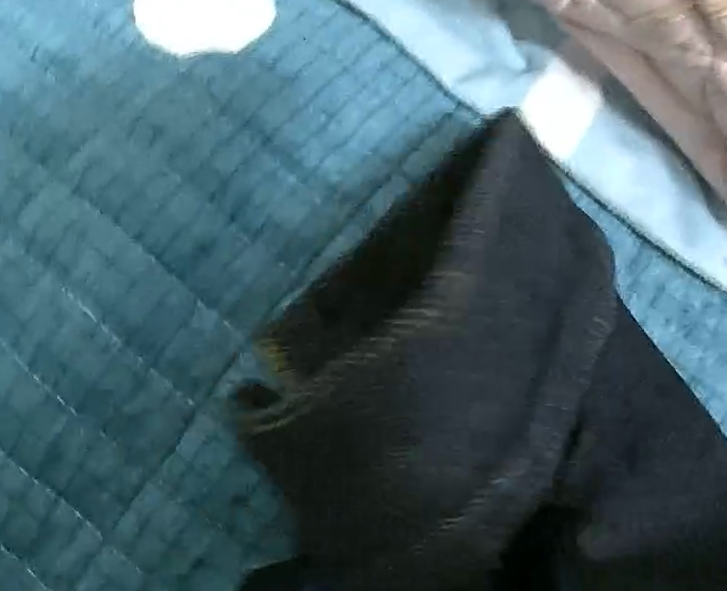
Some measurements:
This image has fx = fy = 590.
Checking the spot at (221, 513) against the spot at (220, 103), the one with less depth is the spot at (221, 513).
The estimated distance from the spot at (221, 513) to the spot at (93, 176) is 7.7 cm.
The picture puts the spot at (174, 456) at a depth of 10.6 cm.
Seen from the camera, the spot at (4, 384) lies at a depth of 10.5 cm.
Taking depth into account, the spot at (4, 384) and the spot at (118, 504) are 3.5 cm apart.
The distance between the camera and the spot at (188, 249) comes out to 11.9 cm.
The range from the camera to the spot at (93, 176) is 12.1 cm.
